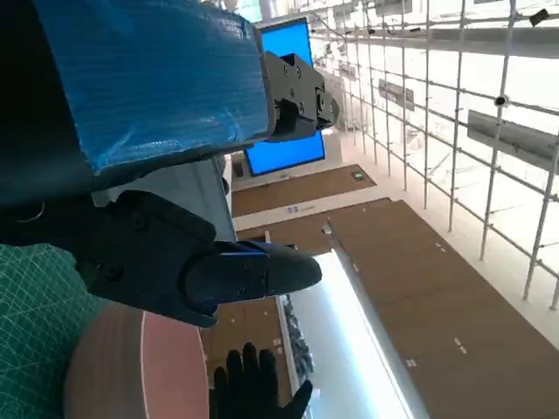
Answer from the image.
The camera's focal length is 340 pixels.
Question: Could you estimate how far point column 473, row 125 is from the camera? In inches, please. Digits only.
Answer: 132.6

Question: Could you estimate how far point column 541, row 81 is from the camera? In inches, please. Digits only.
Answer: 103.7

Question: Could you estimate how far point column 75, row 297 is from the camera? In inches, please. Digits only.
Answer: 14.1

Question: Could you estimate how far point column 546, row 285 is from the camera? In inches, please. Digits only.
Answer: 107.4

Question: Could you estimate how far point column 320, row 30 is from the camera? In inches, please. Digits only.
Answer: 191.3

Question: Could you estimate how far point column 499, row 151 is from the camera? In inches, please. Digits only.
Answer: 123.2

